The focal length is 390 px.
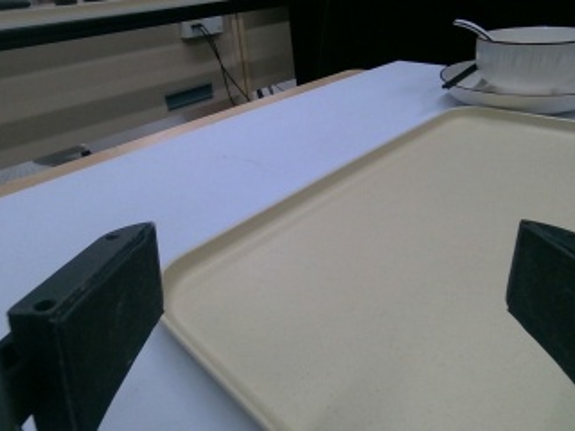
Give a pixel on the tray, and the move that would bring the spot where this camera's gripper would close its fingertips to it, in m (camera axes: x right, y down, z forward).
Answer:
(205, 261), offset (-0.061, 0.021, 0.127)

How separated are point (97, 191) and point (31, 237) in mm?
73

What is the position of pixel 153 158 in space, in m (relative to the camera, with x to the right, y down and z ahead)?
(-0.136, -0.058, 0.398)

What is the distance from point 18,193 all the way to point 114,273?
36.2cm

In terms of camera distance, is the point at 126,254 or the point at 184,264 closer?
the point at 126,254

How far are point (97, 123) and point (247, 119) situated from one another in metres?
1.026

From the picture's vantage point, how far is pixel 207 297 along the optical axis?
21.7cm

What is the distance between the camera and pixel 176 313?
0.685 feet

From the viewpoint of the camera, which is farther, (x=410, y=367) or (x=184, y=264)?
(x=184, y=264)

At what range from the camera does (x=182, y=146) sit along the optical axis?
1.379 feet

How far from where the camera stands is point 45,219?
0.312m

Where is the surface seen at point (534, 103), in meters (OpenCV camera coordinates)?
(0.239, -0.108, 0.371)

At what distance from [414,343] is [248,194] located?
18.1 centimetres

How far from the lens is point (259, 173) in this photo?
348 millimetres

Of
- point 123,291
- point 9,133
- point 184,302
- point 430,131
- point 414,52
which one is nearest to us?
point 123,291

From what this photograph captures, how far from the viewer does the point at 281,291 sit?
0.705ft

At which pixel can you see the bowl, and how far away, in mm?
[536, 58], 377 mm

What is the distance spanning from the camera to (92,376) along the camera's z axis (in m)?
0.065

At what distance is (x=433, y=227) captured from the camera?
0.823ft
